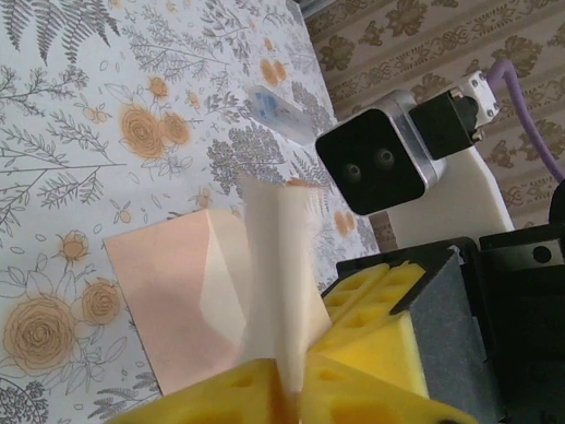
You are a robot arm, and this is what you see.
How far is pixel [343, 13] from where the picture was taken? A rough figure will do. 81 centimeters.
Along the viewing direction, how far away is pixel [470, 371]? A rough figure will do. 14 centimeters.
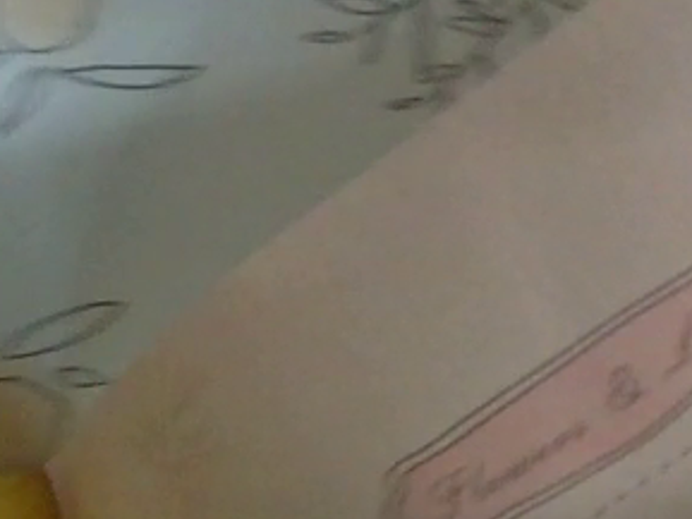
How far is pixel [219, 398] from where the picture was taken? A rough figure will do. 10 centimeters.
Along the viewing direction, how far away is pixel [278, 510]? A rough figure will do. 11 centimeters.
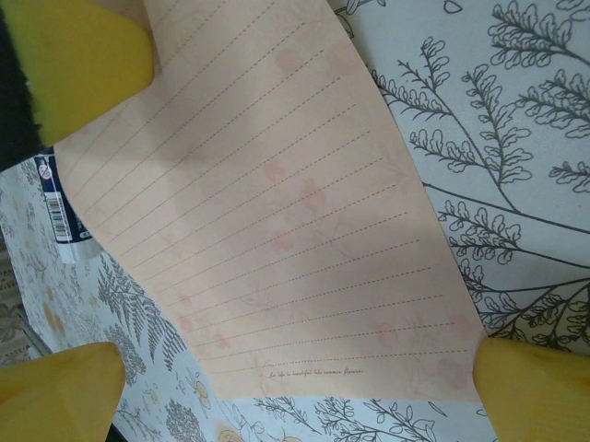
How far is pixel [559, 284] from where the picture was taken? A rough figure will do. 8 centimeters.
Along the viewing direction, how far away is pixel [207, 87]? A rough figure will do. 13 centimeters.
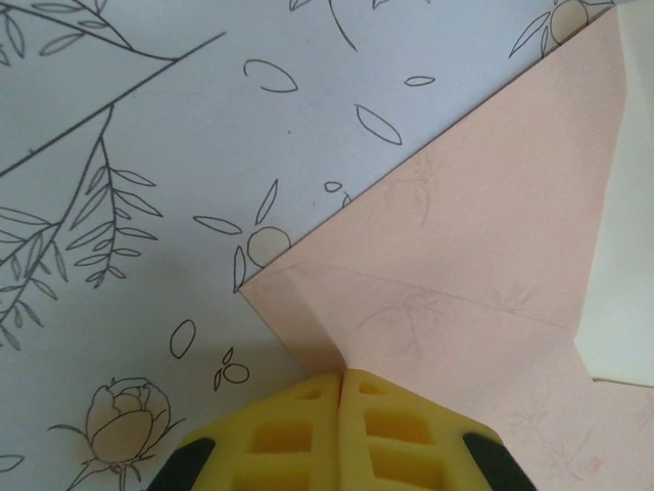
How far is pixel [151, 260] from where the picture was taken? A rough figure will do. 8 centimeters.
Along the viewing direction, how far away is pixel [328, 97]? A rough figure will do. 8 centimeters.
